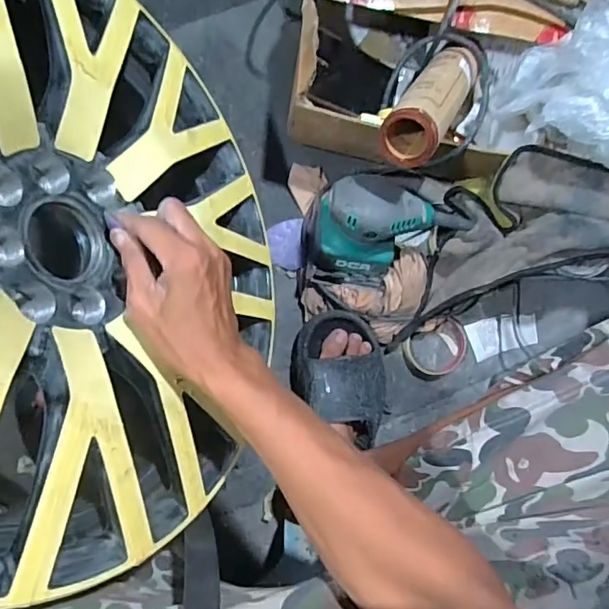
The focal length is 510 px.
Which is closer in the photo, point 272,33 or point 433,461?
point 433,461

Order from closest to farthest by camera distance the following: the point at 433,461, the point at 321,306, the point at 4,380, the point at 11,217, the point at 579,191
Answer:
the point at 4,380 → the point at 11,217 → the point at 433,461 → the point at 579,191 → the point at 321,306

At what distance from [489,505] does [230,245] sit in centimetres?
32.3

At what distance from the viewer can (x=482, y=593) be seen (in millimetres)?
296

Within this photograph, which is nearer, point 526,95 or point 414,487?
point 414,487

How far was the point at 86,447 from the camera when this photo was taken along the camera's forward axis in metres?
0.328

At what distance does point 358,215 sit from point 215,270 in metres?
0.233

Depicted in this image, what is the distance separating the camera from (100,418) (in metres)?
0.343

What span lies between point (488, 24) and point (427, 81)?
13.4 centimetres

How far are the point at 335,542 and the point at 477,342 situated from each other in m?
0.461

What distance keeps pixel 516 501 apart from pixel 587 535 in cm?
4.6

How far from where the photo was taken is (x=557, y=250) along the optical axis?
57.8 cm

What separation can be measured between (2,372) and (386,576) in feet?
0.861

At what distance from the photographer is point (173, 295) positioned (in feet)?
1.197

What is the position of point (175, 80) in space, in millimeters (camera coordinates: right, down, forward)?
(-119, -208, 473)

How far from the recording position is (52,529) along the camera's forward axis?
0.302m

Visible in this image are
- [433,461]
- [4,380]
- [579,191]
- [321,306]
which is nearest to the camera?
[4,380]

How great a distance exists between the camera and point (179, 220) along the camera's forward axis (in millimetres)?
389

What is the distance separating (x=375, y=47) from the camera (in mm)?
683

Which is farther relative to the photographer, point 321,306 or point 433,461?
point 321,306

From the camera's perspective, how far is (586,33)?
50.1 centimetres

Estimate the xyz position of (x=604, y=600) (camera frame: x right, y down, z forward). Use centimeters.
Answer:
(19.8, 19.6, 33.8)

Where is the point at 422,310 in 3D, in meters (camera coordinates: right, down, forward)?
(0.153, 0.008, 0.664)
